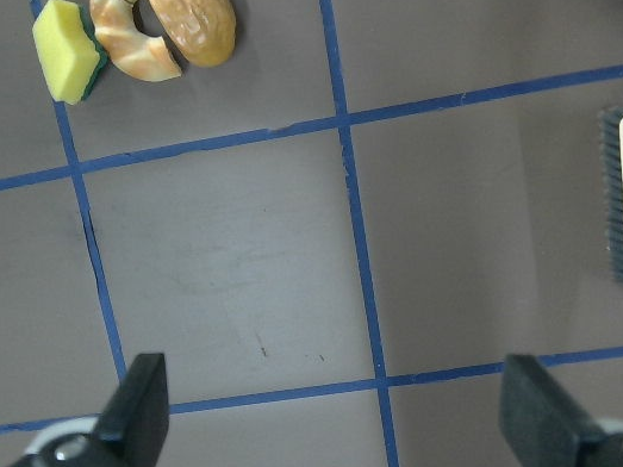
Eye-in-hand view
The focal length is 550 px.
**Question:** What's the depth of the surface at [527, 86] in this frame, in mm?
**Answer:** Around 457 millimetres.

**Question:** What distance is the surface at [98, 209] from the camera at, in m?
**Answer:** Looks like 0.482 metres.

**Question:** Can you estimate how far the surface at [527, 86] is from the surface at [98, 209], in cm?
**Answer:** Just about 37.8 centimetres.

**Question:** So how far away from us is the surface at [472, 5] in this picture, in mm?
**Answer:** About 452 millimetres from the camera.

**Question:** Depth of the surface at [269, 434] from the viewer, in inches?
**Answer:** 19.5 inches.

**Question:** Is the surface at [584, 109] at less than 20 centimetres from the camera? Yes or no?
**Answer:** No.

